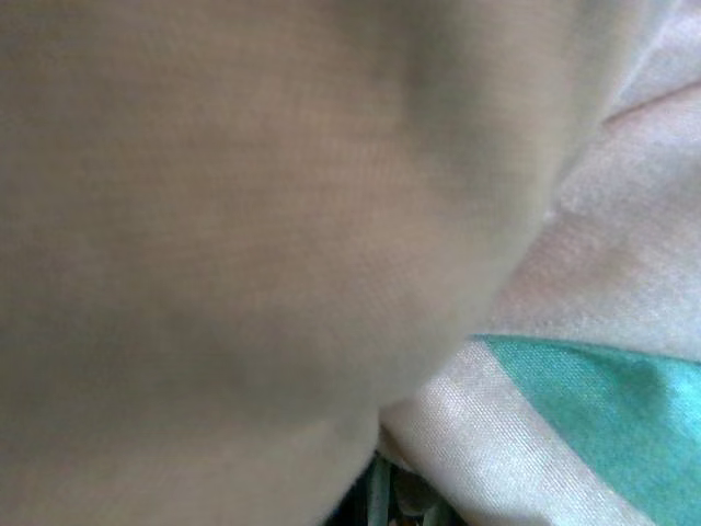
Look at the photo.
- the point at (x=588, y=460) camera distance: 7.0 cm.
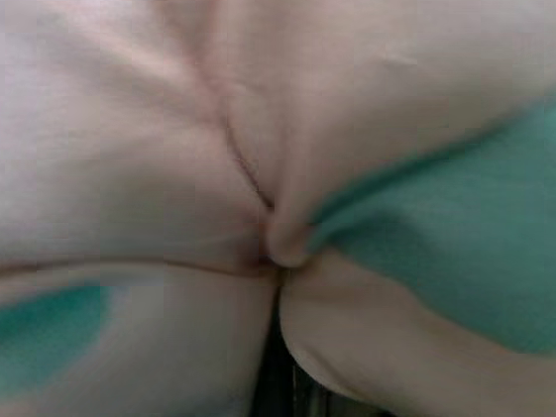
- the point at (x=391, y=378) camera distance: 6.0 cm.
